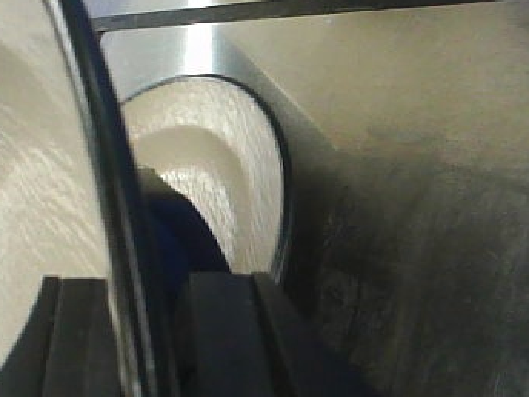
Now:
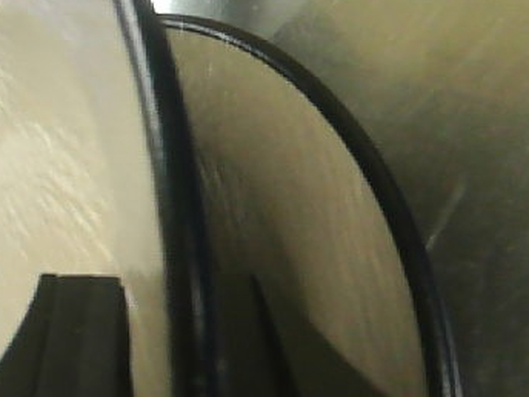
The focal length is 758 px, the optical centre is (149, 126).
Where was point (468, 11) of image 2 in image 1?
[325, 70]
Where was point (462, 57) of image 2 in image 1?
[322, 91]
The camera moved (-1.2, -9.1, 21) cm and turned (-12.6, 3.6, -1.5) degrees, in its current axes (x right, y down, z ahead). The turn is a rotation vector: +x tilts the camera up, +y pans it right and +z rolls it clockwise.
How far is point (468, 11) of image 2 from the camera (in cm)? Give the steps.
In image 1: (325, 70)
Lens distortion: small
With the camera's turn undone = (325, 70) rotated by (12.6, -3.6, 1.5) degrees = (285, -97)
Shift in x = 285 - 468 = -183 px
Pixels from centre = 285 - 149 = 136 px
Depth = (focal length × move right - pixels from centre × move ahead) / shift = (758 × (-1.2) - 136 × 21) / (-183) = (-909.6 - 2856) / (-183) = -3765.6 / (-183) = 20.6 cm
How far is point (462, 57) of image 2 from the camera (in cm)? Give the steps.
In image 1: (322, 91)
Lens distortion: small
With the camera's turn undone = (322, 91) rotated by (12.6, -3.6, 1.5) degrees = (281, -75)
Shift in x = 281 - 462 = -181 px
Pixels from centre = 281 - 149 = 132 px
Depth = (focal length × move right - pixels from centre × move ahead) / shift = (758 × (-1.2) - 132 × 21) / (-181) = (-909.6 - 2772) / (-181) = -3681.6 / (-181) = 20.3 cm
